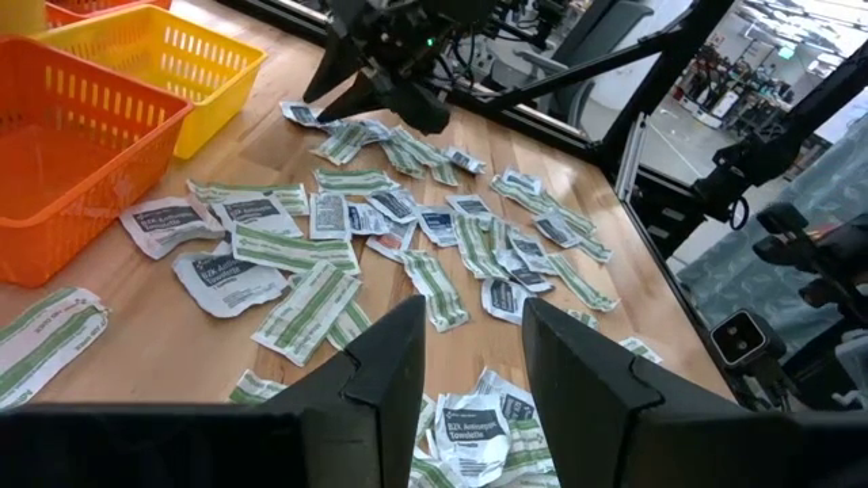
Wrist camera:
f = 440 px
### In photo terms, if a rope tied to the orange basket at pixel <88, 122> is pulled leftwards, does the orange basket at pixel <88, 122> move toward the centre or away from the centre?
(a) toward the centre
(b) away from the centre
(b)

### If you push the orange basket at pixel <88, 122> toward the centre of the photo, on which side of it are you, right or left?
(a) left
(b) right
(a)

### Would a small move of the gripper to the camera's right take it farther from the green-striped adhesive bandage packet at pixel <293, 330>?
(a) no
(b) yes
(b)

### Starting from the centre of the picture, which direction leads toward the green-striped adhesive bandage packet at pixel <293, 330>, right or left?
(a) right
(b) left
(b)

